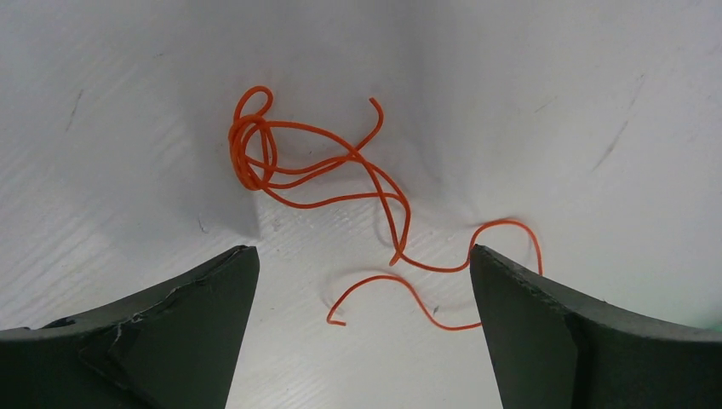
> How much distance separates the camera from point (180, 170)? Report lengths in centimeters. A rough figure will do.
15 centimeters
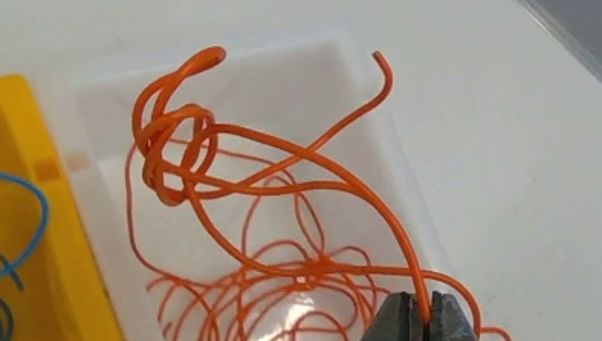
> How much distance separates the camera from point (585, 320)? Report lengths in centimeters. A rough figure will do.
36 centimeters
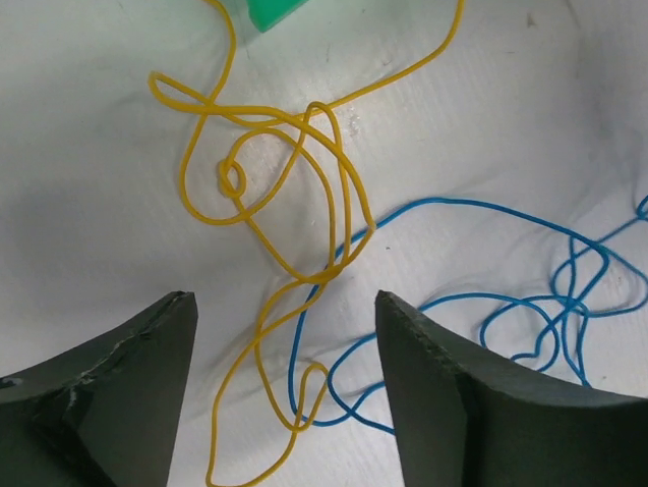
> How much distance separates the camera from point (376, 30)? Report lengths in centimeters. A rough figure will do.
16 centimeters
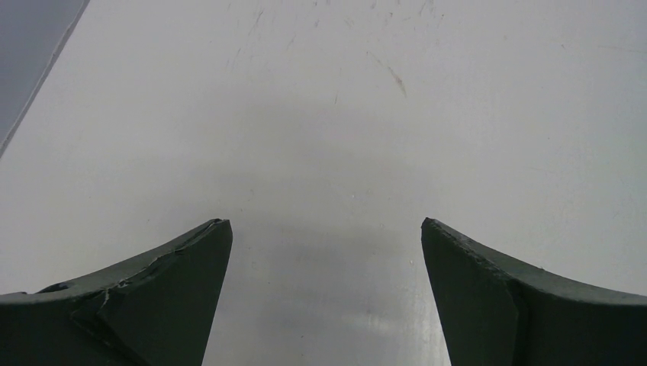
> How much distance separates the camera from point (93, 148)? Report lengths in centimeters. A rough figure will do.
24 centimeters
